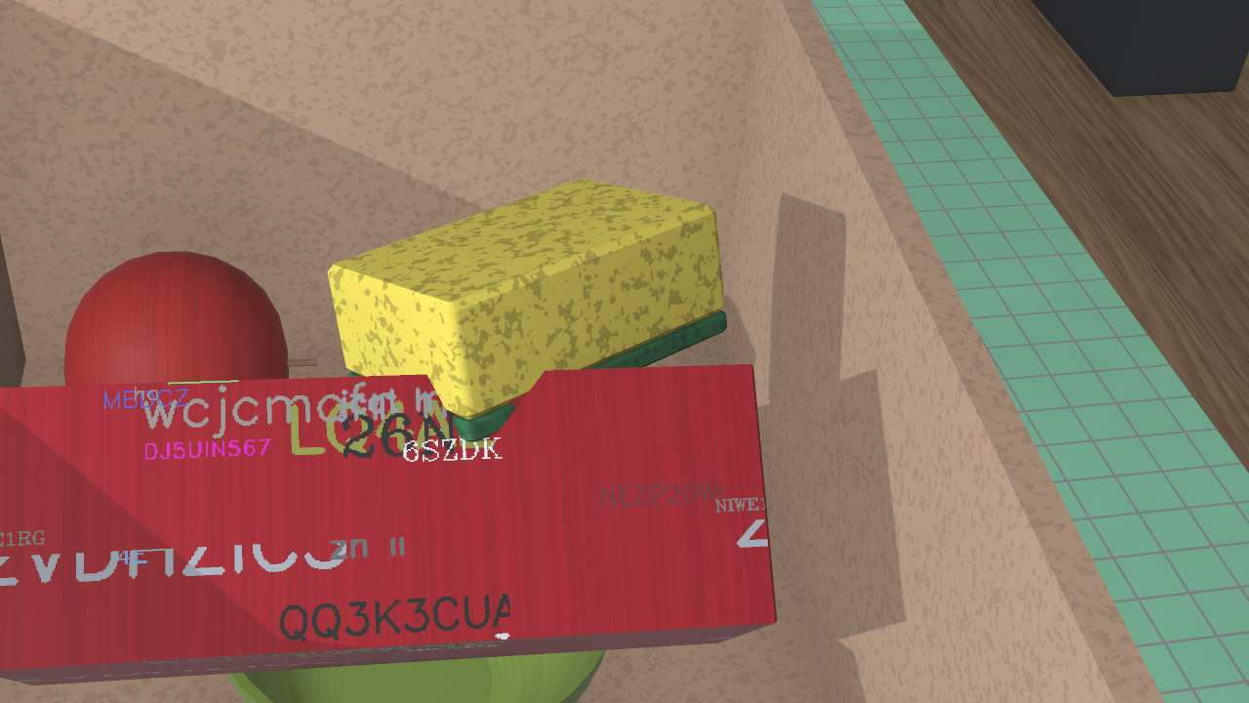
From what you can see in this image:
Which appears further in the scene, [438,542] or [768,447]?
[768,447]

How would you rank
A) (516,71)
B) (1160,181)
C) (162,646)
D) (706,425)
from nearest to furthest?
(162,646) < (706,425) < (516,71) < (1160,181)

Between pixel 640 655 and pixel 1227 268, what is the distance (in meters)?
1.467

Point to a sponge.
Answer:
[533,295]

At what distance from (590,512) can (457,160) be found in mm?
225

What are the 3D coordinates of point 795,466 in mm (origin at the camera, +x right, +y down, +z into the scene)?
(60, 40, 560)

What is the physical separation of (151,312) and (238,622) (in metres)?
0.173

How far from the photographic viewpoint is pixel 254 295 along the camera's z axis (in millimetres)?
562

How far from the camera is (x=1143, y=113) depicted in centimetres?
208.7

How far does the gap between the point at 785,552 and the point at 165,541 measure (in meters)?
0.249

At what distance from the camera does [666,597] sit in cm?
41.5

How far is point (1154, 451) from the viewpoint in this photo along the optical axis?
647 millimetres

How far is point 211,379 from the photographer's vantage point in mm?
538

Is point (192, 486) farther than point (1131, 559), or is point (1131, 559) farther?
point (1131, 559)

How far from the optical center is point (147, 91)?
567 mm

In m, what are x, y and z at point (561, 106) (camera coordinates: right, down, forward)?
(-0.023, -0.091, 0.596)

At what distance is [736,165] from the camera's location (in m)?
0.624

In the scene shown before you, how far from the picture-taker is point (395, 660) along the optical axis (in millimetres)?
456
